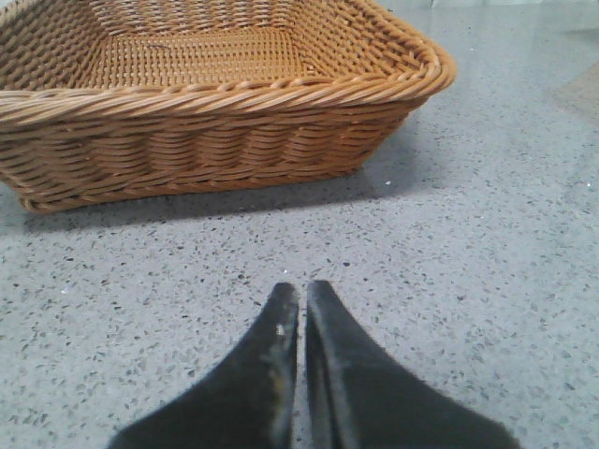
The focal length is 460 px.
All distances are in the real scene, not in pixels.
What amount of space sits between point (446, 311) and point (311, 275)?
0.054m

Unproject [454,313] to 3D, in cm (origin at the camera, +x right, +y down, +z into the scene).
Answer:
(5.8, 4.1, 17.5)

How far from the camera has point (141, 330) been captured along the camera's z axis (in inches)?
6.58

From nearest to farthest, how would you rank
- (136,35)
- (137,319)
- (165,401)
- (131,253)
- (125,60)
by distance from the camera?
(165,401) → (137,319) → (131,253) → (125,60) → (136,35)

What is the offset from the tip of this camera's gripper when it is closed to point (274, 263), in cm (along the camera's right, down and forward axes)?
(-1.1, -0.9, 8.0)

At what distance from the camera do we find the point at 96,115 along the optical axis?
169mm

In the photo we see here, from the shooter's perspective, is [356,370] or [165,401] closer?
[356,370]

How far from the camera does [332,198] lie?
0.236 meters

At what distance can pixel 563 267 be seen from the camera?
0.196 meters

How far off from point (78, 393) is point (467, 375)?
4.94 inches

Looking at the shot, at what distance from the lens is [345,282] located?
0.188 m

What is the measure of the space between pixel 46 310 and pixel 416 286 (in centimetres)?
14.3

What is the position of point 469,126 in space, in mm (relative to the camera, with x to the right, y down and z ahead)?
(113, -53, 310)

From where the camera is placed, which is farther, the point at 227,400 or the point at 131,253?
the point at 131,253

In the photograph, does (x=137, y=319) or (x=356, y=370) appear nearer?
(x=356, y=370)

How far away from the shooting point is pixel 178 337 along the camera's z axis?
16.5 cm

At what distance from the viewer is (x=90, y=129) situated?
0.178 m

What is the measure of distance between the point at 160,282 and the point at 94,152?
2.42 inches

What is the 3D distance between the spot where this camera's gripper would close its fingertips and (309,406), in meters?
0.020

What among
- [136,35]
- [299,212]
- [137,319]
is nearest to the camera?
[137,319]

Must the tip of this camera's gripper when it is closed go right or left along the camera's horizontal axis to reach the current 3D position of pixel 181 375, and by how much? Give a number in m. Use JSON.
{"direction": "left", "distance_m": 0.039}

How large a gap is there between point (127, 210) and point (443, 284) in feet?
0.492

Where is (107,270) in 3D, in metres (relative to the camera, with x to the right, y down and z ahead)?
(-0.080, 0.027, 0.192)

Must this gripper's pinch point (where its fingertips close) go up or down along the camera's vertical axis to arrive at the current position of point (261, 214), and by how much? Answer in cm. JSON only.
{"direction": "up", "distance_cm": 2.9}

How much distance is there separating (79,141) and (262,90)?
0.252ft

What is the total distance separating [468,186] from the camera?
0.248 metres

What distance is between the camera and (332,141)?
21.8 centimetres
